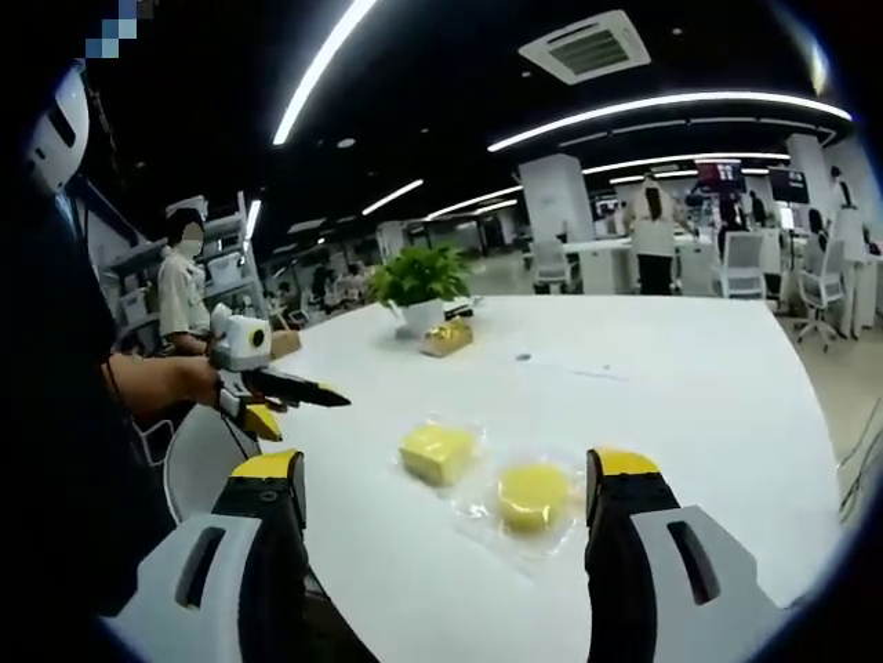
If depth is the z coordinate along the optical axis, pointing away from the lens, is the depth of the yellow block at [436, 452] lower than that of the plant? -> Yes.
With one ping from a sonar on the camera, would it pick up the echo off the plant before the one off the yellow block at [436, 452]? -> No.
